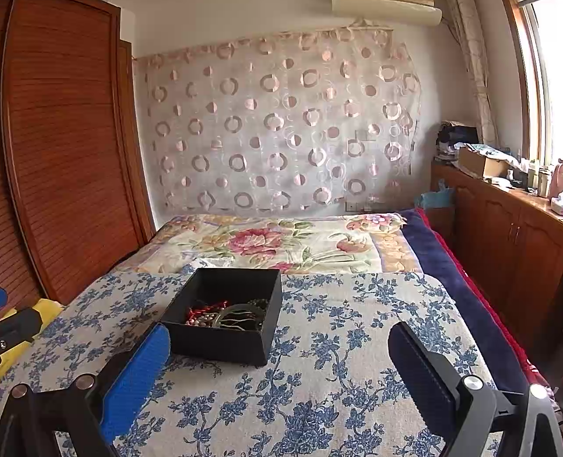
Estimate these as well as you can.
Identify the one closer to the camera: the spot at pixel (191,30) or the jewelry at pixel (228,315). the jewelry at pixel (228,315)
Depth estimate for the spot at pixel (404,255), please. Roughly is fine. about 1.06 m
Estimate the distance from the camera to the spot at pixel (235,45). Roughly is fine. about 1.80 m
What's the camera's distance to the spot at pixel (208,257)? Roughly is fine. about 1.18 m
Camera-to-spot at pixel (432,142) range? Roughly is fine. about 1.92 m
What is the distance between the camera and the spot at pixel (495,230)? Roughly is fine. about 1.18 m
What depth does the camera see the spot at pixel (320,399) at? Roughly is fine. about 0.23 m
